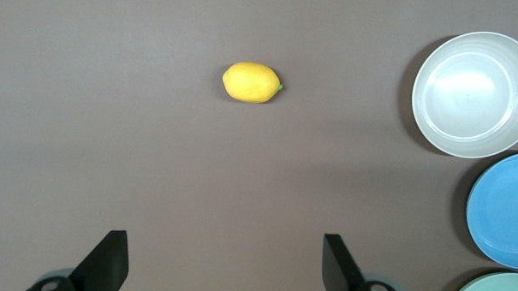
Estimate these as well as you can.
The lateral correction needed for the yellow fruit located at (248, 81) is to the right.
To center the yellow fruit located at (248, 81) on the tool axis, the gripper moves 13 mm to the right and 96 mm up.
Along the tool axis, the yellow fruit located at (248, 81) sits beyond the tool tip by 344 mm.
